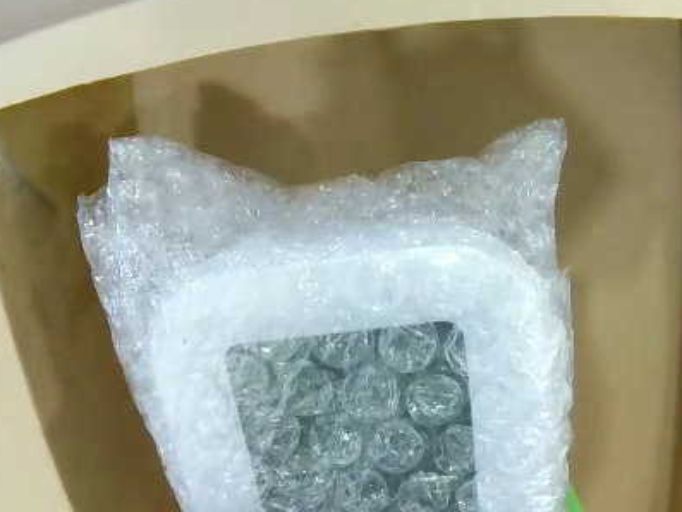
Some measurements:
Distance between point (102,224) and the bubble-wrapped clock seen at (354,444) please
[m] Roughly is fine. 0.06 metres
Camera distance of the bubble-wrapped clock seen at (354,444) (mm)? Roughly 99 millimetres from the viewpoint.
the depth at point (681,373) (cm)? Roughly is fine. It's 20 centimetres away.
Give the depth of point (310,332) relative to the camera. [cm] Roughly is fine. Somewhere near 10 centimetres.
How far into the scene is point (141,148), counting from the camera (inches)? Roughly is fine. I'd estimate 4 inches.
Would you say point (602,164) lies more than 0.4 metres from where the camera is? no
